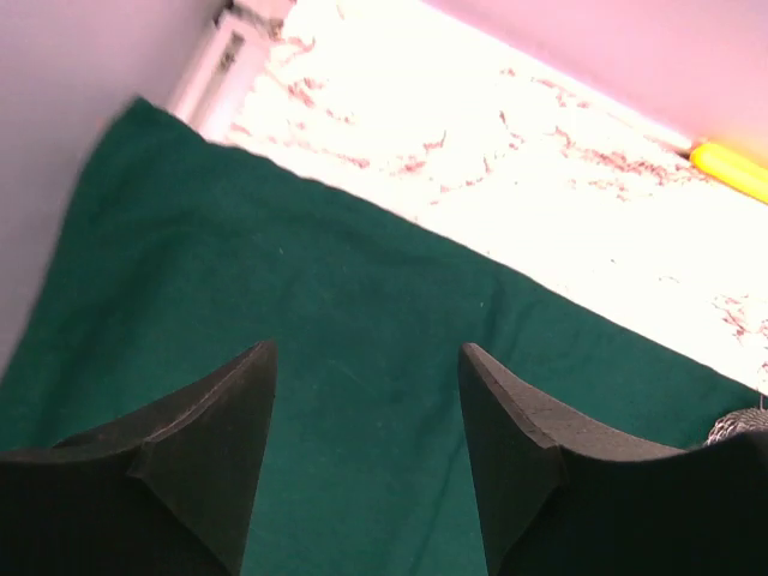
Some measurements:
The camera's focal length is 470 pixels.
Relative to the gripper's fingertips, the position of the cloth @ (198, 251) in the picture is higher.
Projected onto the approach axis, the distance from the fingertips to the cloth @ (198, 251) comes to 4.8 in.
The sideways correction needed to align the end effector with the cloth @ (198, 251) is 4.3 in left.
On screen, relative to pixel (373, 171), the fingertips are lower.
